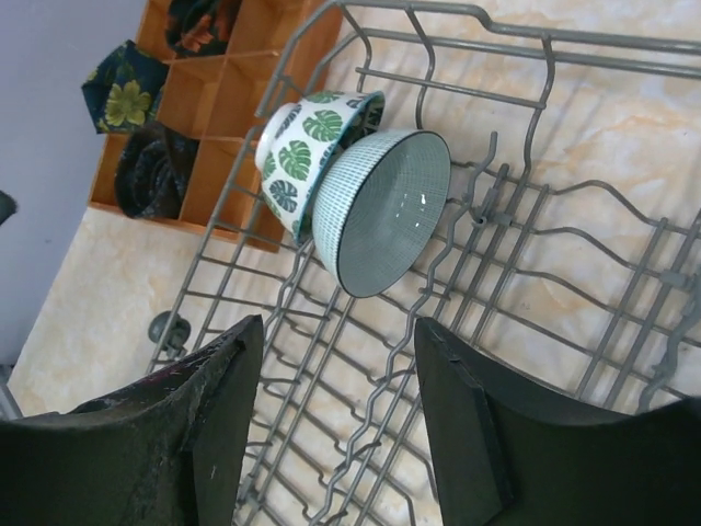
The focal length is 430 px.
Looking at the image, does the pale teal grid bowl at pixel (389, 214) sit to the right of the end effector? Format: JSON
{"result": true}
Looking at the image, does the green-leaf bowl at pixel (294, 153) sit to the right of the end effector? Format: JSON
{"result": false}
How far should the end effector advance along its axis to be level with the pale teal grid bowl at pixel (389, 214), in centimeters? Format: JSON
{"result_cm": 14.4}
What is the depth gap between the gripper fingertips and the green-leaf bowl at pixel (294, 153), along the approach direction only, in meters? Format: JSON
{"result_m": 0.138}
